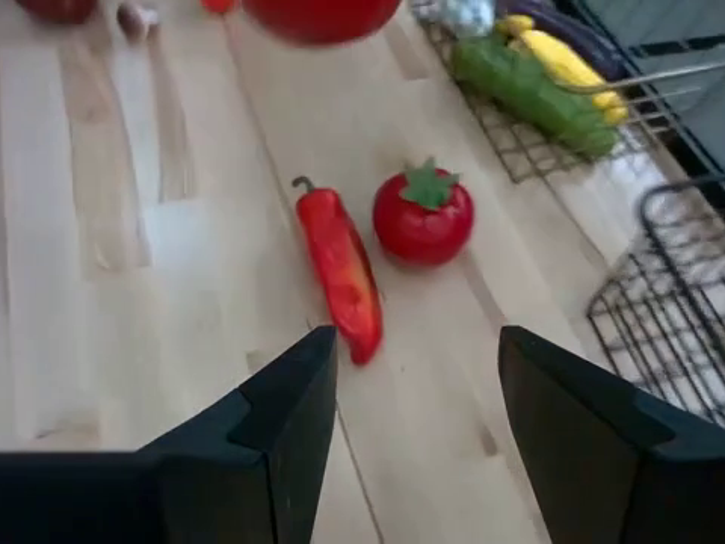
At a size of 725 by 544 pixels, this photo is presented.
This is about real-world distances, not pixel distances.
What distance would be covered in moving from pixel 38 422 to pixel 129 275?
100 millimetres

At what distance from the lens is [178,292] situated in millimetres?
333

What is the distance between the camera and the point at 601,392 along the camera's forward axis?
74 millimetres

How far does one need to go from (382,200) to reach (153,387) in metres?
0.183

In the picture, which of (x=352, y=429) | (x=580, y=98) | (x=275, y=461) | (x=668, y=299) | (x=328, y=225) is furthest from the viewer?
(x=580, y=98)

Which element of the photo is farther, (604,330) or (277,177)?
(277,177)

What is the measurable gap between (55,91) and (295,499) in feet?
1.460

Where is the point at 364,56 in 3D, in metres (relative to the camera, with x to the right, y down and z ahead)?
(0.002, -0.200, 0.455)

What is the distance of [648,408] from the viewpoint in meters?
0.069

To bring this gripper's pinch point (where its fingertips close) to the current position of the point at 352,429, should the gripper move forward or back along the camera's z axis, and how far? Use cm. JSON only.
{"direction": "forward", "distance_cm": 19.1}

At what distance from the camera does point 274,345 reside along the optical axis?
32.1 cm

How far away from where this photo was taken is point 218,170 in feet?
1.251

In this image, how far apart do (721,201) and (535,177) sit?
161 mm

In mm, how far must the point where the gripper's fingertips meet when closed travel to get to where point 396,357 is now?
219

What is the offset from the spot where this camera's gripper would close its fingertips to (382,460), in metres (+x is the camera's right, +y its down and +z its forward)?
(-0.003, 0.094, 0.185)

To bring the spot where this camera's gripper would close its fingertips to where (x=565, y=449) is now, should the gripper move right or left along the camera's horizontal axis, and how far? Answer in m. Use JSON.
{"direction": "right", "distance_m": 0.019}

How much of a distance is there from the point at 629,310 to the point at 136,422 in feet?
1.113

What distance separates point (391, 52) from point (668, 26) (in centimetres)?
30.5

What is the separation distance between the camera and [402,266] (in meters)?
0.356

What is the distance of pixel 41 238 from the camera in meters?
0.342

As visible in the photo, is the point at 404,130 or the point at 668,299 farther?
the point at 404,130

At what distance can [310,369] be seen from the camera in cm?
8.4

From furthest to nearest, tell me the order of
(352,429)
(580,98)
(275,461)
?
(580,98) > (352,429) > (275,461)

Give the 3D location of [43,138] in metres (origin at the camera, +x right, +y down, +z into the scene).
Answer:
(-0.242, -0.102, 0.381)

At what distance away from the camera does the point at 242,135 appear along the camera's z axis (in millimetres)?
399

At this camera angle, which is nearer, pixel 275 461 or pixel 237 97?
pixel 275 461

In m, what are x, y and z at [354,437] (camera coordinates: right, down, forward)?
(-0.005, 0.100, 0.298)
